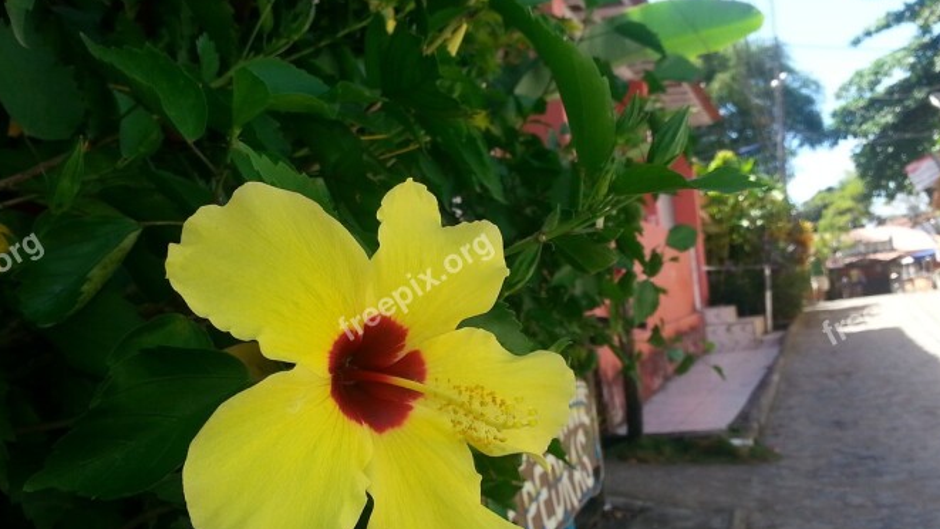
<question>Measure the green leaf seen at 142,421 to the yellow petal seen at 278,475, straight line. Measure in inches. Number only.</question>
<answer>1.6</answer>
<question>Give me the depth of the yellow hibiscus flower. Measure in inches. Number only.</question>
<answer>14.8</answer>
